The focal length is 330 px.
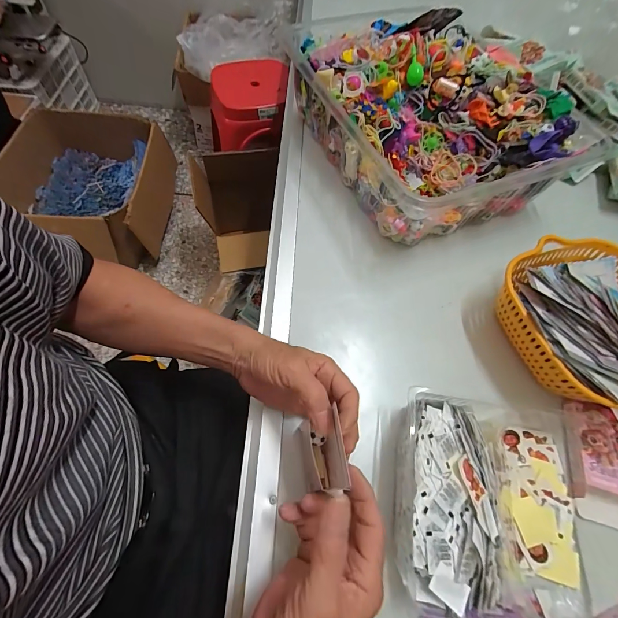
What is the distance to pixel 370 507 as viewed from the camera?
10.38 inches

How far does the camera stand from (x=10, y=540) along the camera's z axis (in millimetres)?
200

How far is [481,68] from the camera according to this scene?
1.666ft

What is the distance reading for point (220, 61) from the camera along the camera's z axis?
1.048m

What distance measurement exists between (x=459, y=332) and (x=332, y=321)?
172mm

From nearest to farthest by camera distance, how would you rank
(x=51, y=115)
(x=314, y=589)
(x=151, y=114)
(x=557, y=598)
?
(x=314, y=589) → (x=557, y=598) → (x=51, y=115) → (x=151, y=114)

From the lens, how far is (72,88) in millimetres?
1377

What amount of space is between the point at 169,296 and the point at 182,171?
4.227 feet

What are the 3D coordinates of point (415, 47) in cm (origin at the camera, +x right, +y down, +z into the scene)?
(15.8, -39.3, 48.4)

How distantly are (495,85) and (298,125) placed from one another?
0.342m

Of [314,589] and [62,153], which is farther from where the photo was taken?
[62,153]

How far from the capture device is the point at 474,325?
462mm

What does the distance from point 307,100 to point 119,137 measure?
1002mm

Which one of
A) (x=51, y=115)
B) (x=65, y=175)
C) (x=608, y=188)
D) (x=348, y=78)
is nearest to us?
(x=348, y=78)

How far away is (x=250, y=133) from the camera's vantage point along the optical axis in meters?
1.018

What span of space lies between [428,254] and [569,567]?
1.262 feet

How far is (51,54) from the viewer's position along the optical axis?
1.238 m

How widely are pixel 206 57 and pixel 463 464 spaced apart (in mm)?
1315

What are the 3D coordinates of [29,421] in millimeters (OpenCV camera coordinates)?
(-189, 75, 213)

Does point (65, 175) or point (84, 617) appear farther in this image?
point (65, 175)

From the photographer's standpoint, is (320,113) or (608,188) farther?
(608,188)

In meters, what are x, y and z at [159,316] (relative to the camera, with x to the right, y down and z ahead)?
(-0.161, 0.007, 0.343)

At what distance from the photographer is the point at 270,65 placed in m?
1.022
